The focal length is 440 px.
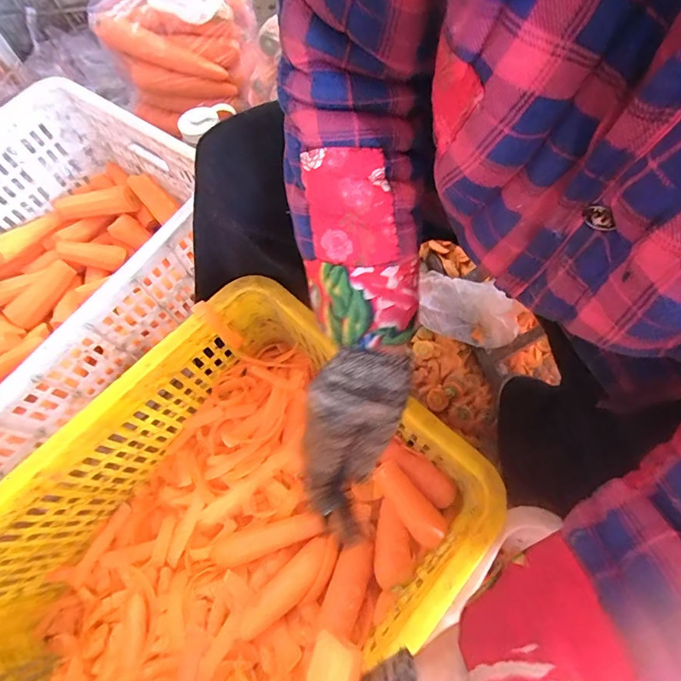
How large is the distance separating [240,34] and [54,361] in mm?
633

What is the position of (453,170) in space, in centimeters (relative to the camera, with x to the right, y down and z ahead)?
(6.3, -9.4, 23.6)

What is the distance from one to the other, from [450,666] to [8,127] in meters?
0.843

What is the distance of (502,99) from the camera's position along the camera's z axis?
17.8cm

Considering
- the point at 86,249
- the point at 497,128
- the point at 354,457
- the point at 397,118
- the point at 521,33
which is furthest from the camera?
the point at 86,249

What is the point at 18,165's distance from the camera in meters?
0.689

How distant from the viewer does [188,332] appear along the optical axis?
47.0cm

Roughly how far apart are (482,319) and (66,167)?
74.7 cm

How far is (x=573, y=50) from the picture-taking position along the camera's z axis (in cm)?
15.9

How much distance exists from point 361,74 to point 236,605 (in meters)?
0.508

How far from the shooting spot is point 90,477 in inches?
19.67

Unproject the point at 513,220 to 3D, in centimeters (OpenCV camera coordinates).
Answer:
(9.7, -6.7, 24.0)

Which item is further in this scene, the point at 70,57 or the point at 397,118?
the point at 70,57

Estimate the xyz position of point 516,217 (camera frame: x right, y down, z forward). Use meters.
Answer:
(0.098, -0.069, 0.237)

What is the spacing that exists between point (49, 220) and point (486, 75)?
77.6cm

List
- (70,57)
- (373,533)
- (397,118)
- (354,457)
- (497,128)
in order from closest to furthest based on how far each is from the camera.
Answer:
(497,128), (397,118), (354,457), (373,533), (70,57)

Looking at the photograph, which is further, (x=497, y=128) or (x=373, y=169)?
(x=373, y=169)

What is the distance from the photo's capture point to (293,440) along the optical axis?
1.712 ft

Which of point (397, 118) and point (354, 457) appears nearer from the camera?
point (397, 118)

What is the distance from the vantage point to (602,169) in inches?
6.95

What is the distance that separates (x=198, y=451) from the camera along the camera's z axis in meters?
0.582

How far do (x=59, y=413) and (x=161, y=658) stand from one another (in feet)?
1.027

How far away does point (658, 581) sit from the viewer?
20.0 cm
